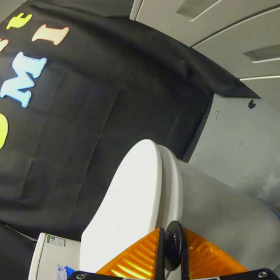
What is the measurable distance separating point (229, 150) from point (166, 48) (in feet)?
2.578

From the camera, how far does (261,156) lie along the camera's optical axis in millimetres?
543

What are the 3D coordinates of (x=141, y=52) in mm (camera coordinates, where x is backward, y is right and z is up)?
(-1075, -20, 638)

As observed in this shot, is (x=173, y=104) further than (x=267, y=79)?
Yes

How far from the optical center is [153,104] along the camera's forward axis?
110.9cm

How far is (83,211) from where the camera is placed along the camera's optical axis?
3.620ft

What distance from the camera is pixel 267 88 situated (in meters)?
0.238

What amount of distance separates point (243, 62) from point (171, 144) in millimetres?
937

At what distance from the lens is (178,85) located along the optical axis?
3.670ft

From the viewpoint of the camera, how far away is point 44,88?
3.480 feet

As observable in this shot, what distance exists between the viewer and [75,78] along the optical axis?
1066mm

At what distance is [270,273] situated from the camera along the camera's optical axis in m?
0.048

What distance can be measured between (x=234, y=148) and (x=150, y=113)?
0.577 m

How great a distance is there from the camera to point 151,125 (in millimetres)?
1115

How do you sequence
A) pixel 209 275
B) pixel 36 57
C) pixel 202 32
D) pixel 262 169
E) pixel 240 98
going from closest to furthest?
pixel 209 275 < pixel 202 32 < pixel 262 169 < pixel 240 98 < pixel 36 57

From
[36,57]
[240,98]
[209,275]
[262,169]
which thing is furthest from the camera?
[36,57]

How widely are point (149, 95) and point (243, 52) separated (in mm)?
936

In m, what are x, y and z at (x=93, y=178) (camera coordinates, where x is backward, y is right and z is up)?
(-1.104, -0.292, -0.267)

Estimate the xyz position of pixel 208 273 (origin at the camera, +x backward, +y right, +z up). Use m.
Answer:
(-0.068, 0.032, -0.080)

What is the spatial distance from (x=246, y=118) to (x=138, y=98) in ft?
2.071

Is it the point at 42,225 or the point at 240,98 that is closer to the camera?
the point at 240,98

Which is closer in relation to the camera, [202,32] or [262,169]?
[202,32]

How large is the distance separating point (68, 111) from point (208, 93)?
887 mm
